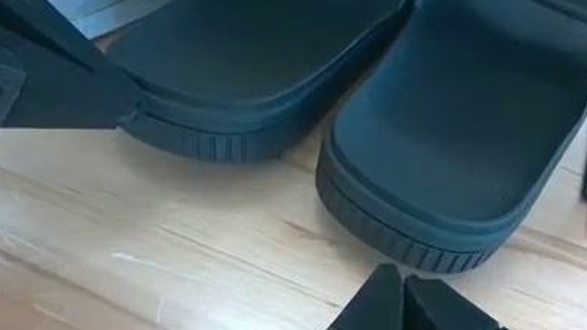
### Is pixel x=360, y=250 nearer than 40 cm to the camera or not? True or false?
True

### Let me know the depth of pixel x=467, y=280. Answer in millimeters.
Around 166 mm

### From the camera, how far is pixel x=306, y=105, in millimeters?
Around 195 mm

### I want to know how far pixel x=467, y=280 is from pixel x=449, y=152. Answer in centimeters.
Around 4.5 cm

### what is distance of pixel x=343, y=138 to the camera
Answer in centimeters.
Around 16.9 cm

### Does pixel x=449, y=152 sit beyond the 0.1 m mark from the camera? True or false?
True

